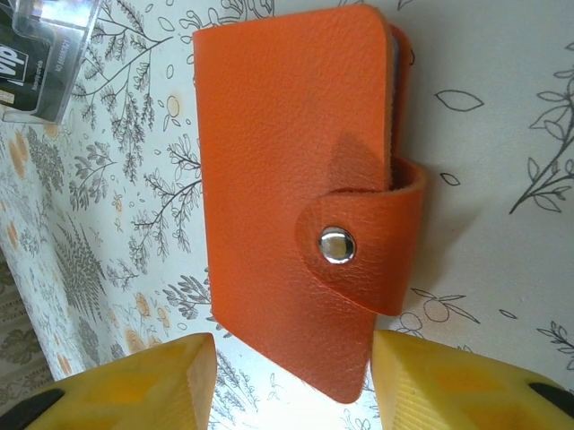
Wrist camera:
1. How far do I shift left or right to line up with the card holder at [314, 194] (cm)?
right: 0.5
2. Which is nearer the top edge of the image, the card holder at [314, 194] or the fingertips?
the card holder at [314, 194]
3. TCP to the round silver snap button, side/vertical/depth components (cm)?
right: 1.0; up: 3.1; forward: 0.1
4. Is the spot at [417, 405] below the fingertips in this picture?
yes
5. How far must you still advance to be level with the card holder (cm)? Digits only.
1.1
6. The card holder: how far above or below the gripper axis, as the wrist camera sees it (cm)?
up: 4.0
